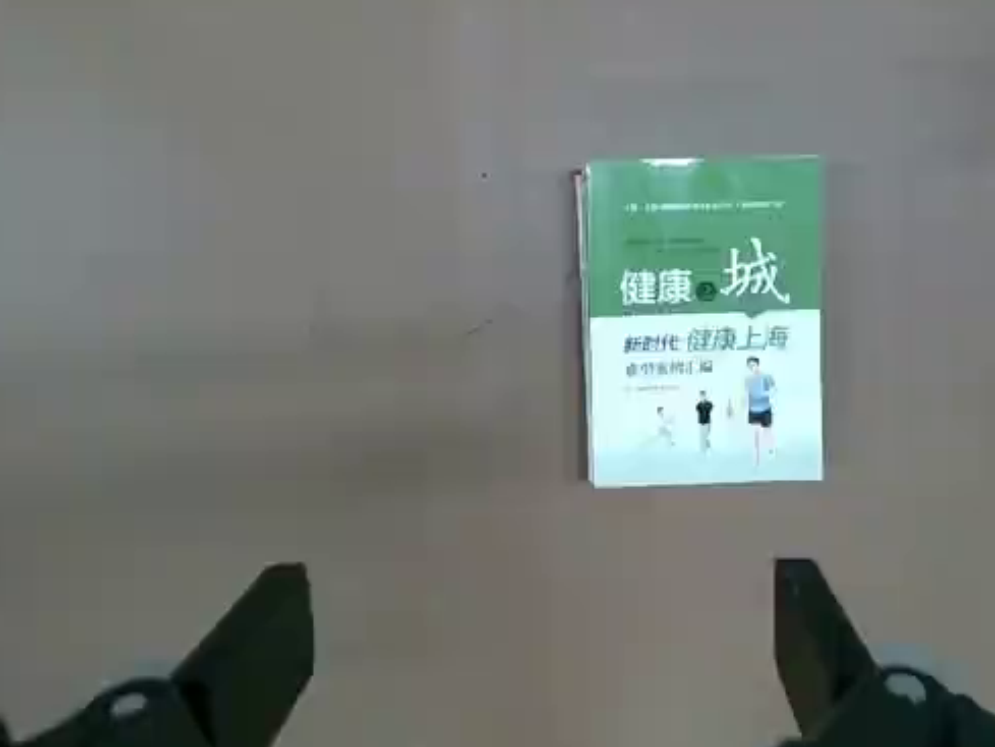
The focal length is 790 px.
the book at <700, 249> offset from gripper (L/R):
right: 9 cm
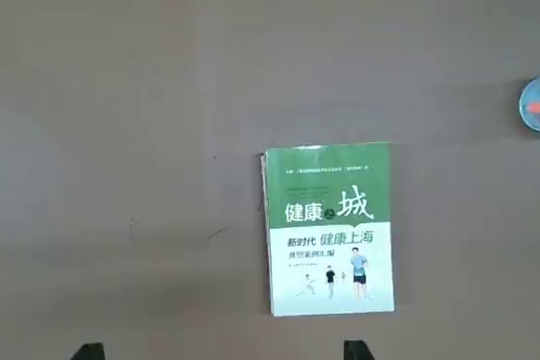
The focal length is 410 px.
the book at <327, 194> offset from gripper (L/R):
right: 11 cm
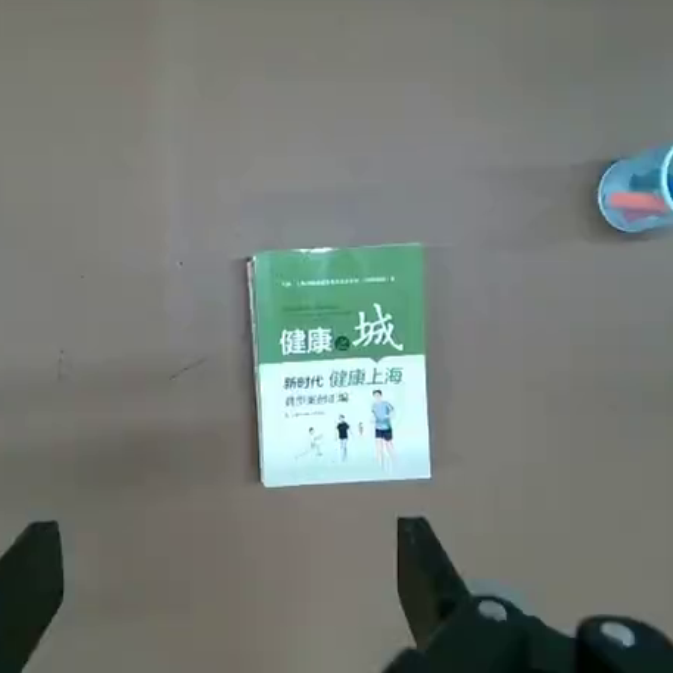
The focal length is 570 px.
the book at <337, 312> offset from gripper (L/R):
right: 8 cm
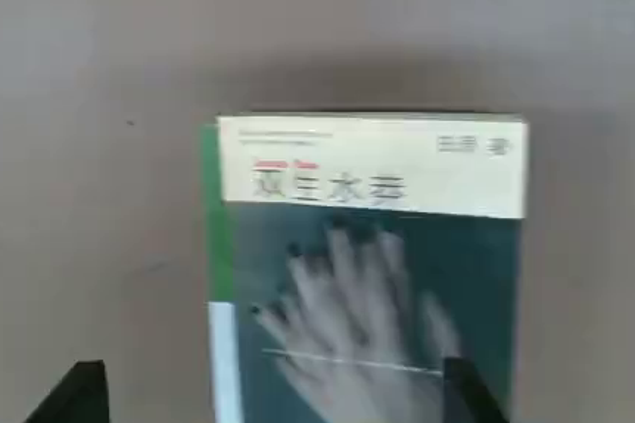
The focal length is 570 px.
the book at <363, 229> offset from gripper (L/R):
right: 4 cm
